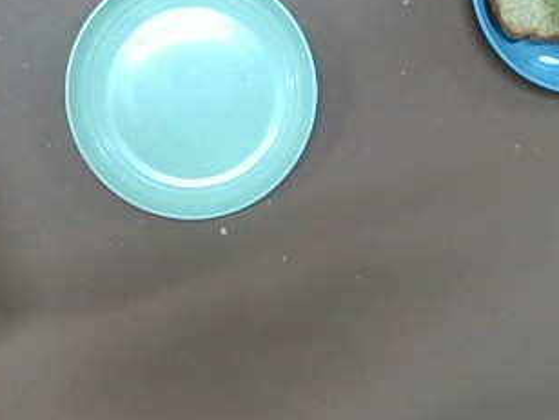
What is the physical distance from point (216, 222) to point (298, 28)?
0.567 ft

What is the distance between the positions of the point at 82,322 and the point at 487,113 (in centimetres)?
38.7

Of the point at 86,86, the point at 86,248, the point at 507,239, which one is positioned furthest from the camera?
the point at 507,239

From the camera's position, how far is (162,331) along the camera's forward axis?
1.991ft

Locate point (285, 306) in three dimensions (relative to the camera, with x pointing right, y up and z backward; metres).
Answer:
(0.004, -0.083, -0.616)

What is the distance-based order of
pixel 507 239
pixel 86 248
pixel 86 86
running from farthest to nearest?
pixel 507 239
pixel 86 248
pixel 86 86

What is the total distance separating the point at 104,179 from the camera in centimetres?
55.3

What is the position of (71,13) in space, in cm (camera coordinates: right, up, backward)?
(-16.7, 15.7, -54.8)

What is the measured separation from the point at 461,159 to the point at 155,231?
10.51 inches

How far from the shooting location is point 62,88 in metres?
0.558

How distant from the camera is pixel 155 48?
55.5 cm

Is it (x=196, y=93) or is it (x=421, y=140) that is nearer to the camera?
(x=196, y=93)

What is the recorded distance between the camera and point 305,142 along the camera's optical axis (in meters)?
0.569

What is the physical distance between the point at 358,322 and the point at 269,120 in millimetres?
195

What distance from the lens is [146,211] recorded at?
58.6 cm

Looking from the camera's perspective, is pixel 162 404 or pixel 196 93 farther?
pixel 162 404

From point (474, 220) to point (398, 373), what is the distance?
0.151 m

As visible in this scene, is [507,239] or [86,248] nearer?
[86,248]

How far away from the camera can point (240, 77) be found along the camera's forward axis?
1.862 feet

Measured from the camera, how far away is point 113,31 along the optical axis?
0.543 metres

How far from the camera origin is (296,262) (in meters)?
0.610

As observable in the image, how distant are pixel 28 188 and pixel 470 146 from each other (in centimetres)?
37.4

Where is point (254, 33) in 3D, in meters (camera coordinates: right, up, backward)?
(-0.020, 0.140, -0.559)
